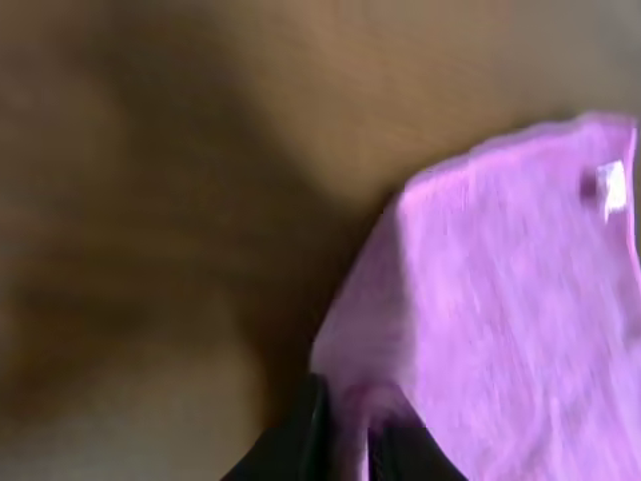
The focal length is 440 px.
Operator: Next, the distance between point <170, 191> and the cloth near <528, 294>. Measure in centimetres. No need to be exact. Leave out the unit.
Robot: 19
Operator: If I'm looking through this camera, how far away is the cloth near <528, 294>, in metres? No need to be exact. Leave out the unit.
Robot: 0.23
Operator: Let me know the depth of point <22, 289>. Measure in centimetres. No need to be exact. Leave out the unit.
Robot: 12
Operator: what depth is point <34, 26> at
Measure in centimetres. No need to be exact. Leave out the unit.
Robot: 13
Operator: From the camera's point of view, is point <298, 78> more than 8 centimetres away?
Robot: Yep.
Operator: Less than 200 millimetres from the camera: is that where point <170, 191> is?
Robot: Yep.
